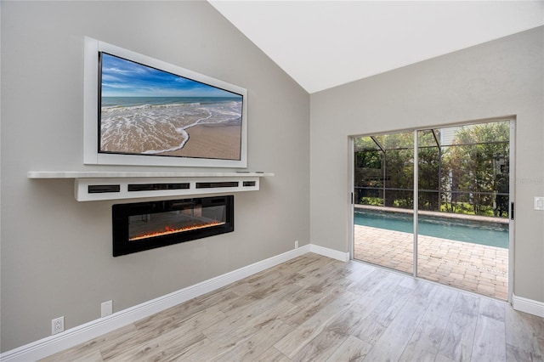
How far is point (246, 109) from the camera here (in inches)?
129

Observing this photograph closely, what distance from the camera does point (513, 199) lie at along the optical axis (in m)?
2.59

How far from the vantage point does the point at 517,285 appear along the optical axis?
2.52 m

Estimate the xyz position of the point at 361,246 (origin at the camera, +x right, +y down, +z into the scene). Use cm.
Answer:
(150, 110, 398)

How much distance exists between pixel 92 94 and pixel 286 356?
2.70 m

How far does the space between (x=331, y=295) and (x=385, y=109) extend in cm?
264

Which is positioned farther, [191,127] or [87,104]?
[191,127]

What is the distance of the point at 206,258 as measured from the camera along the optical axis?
2883 mm

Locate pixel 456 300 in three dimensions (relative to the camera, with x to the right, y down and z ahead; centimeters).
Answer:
(210, 135, 269)

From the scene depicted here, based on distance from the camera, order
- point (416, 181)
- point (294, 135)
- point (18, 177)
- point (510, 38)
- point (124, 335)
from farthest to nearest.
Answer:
point (294, 135), point (416, 181), point (510, 38), point (124, 335), point (18, 177)

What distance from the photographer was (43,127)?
1.85 m

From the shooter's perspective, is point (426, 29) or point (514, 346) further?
point (426, 29)

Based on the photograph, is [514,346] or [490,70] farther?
[490,70]

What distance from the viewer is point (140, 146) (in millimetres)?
2311

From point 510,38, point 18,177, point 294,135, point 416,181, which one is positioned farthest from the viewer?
point 294,135

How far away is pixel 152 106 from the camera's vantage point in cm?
238

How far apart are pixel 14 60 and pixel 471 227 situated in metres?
4.83

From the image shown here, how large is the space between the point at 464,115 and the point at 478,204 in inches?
42.9

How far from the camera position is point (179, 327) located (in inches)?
88.0

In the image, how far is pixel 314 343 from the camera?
2.02 m

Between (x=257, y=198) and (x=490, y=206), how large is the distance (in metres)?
2.87

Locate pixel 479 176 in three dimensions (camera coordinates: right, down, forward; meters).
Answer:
(2.50, -0.06, 2.85)

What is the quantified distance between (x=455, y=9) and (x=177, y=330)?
13.5ft
